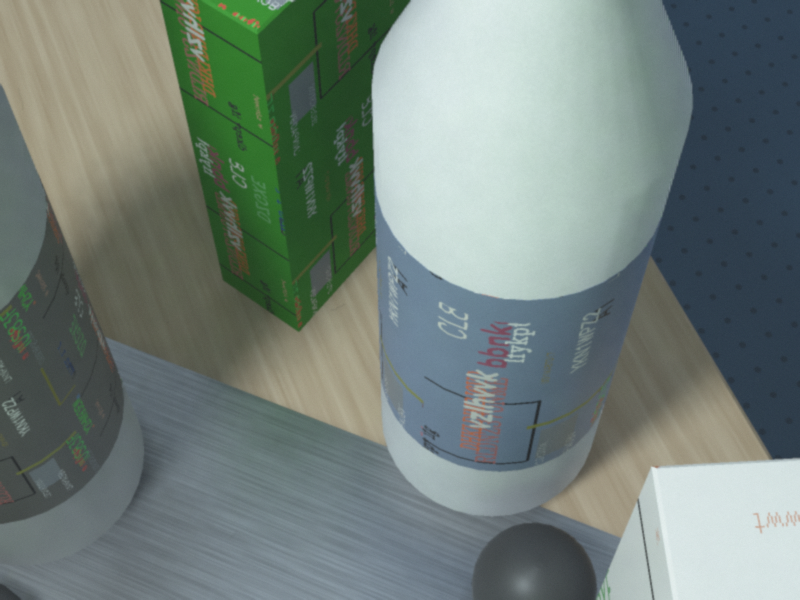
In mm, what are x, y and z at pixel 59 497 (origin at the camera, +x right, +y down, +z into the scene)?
(-106, 61, 419)

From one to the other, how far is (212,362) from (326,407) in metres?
0.05

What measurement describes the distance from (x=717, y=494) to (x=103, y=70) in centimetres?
37.6

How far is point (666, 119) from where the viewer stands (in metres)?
0.30

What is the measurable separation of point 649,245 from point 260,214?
0.485 feet

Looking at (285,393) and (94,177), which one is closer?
(285,393)

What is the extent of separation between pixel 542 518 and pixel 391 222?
0.16 metres

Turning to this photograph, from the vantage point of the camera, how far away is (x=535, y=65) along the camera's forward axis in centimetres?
27.8

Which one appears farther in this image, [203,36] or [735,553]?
[203,36]

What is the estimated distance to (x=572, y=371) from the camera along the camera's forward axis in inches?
14.76

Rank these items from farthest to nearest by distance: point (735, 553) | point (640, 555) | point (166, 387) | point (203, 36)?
1. point (166, 387)
2. point (203, 36)
3. point (640, 555)
4. point (735, 553)

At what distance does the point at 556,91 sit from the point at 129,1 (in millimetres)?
346

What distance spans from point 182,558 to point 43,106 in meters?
0.21

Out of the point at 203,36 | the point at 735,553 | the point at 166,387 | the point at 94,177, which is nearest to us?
the point at 735,553

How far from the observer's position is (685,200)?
1.25 meters

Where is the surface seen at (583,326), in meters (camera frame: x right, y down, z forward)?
(0.048, 0.007, 0.352)

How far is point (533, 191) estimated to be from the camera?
29.7cm

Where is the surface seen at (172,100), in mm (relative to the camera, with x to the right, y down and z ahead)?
(-94, -82, 555)

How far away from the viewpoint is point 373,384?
49.1 cm

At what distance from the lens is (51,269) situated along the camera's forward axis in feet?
1.15

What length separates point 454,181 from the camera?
301 millimetres

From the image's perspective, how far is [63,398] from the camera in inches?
15.06

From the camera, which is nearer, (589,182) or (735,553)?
(735,553)
